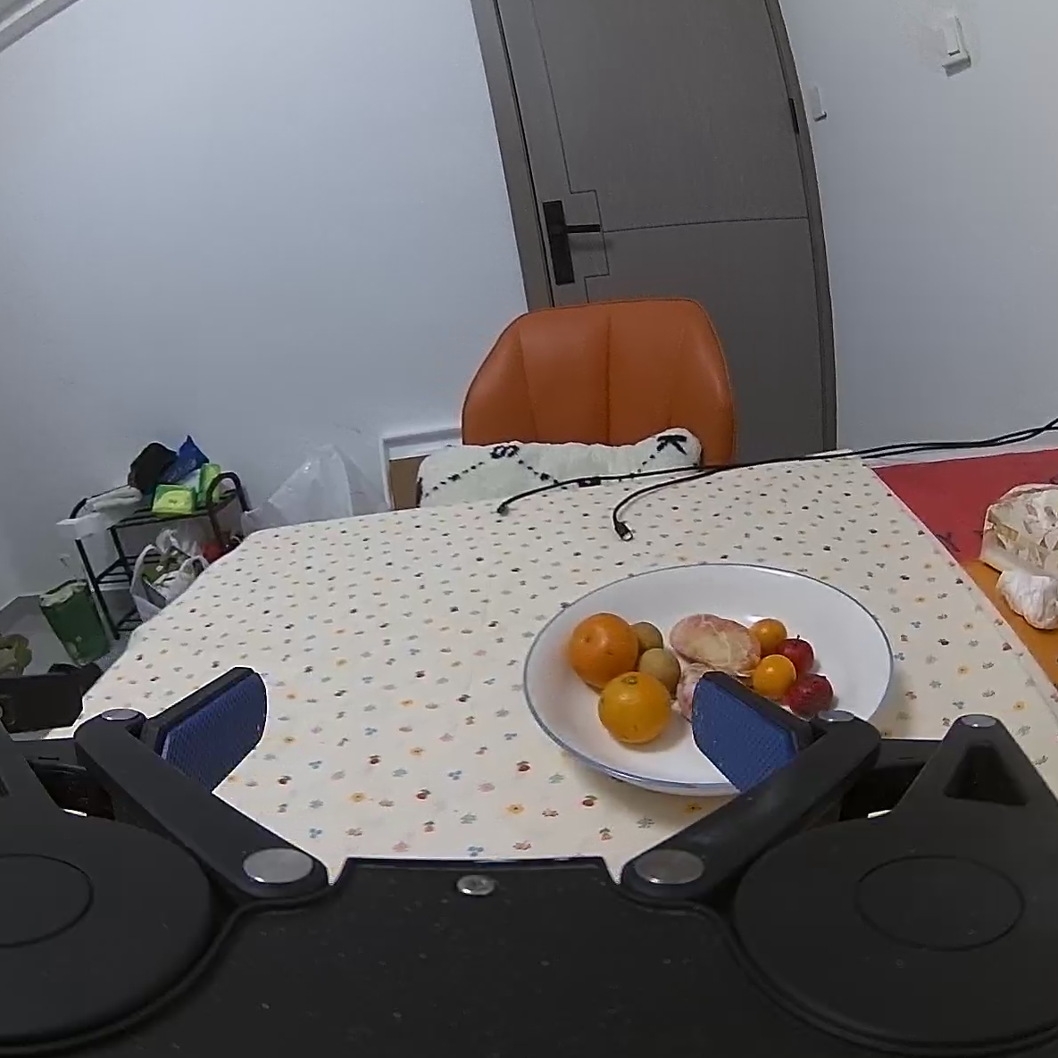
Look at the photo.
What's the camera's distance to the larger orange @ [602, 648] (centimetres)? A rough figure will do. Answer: 37
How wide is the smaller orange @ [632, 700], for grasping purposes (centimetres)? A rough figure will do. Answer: 4
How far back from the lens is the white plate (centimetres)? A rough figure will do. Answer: 34
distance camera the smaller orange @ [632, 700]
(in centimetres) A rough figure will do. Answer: 33
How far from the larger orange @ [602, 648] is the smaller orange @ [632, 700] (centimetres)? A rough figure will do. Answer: 5
